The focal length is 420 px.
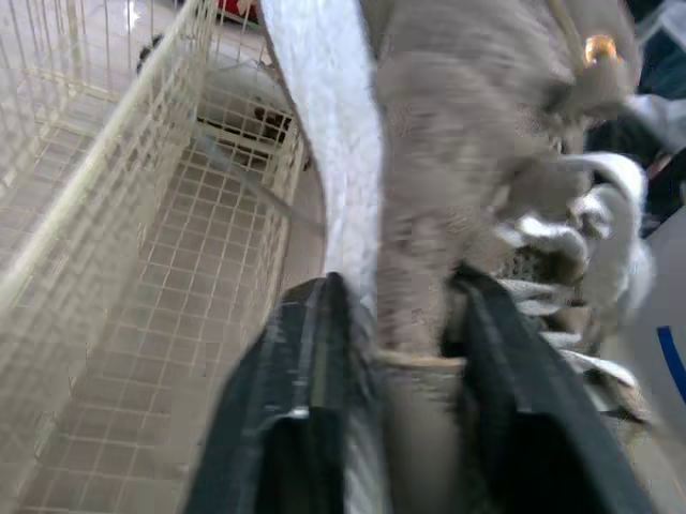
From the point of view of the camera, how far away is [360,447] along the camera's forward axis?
0.227ft

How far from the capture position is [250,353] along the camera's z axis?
0.069 m

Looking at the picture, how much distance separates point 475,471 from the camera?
6.7 cm

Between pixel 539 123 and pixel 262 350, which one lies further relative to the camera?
pixel 539 123

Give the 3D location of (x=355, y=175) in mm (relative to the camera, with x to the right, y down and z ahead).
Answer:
(2, -18, 91)

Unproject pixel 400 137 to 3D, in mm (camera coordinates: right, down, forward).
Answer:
(11, -24, 84)

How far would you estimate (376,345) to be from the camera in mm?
73

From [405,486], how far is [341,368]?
0.022 meters

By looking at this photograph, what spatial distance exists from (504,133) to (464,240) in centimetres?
2.5

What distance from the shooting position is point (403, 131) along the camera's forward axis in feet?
0.276

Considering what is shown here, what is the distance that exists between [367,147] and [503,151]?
28mm

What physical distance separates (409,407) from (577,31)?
0.356ft

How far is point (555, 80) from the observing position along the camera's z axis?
9.8 centimetres

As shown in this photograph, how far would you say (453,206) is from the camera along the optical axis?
0.078 meters

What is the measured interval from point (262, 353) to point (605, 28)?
131 millimetres

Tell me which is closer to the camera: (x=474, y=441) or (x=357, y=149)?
(x=474, y=441)

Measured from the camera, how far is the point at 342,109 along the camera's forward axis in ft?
0.352

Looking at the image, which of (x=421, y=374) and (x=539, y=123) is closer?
(x=421, y=374)

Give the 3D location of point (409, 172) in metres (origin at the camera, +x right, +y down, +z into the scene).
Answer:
(0.012, -0.016, 0.081)

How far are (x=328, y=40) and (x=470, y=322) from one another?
0.287ft

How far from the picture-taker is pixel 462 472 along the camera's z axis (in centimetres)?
6.7
